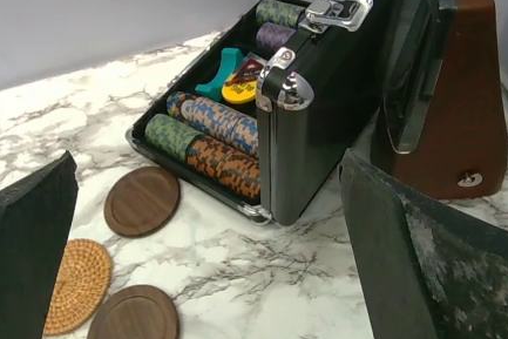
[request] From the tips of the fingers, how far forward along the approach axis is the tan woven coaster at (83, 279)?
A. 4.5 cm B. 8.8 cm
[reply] B
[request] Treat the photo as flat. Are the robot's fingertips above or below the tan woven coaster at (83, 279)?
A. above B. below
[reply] A
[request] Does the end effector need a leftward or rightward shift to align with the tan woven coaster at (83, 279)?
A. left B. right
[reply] A
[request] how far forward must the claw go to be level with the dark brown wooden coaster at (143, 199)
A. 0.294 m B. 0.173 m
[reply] B
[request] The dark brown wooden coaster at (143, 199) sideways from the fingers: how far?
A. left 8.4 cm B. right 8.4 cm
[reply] A
